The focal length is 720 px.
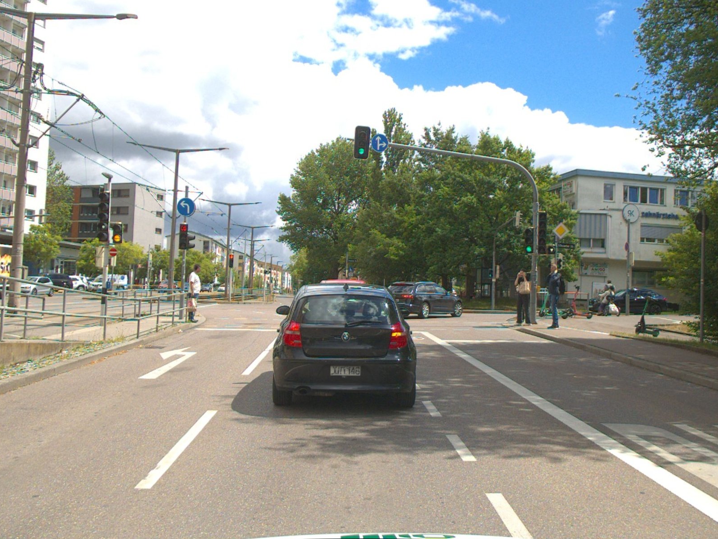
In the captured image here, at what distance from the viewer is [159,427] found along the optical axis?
7.19m

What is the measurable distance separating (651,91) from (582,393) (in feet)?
32.9

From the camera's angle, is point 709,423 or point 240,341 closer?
point 709,423

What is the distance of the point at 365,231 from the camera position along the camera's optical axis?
6872 cm

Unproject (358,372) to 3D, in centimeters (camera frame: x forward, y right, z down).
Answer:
(789, -1, 106)

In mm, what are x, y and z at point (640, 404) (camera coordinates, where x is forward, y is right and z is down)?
(9264, 3591, 1634)

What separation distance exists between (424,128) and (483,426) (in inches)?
2415

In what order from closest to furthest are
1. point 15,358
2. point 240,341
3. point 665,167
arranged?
point 15,358
point 240,341
point 665,167

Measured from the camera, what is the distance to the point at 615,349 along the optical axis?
15211 mm

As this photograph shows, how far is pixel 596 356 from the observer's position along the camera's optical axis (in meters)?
14.9

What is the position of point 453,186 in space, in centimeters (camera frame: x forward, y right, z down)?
(5699, 740, -623)

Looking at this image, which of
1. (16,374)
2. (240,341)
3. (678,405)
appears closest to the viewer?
(678,405)

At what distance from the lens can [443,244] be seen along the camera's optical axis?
2440 inches

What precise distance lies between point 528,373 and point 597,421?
4.21 meters

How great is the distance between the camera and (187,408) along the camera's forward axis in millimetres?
8376

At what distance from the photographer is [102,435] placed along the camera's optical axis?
22.7 feet

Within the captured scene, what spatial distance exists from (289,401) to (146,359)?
229 inches

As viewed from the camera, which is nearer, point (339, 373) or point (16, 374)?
point (339, 373)

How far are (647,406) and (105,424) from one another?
21.0ft

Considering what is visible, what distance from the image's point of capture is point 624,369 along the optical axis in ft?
41.8

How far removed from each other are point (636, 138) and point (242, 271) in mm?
41430

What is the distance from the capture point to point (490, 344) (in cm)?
1723
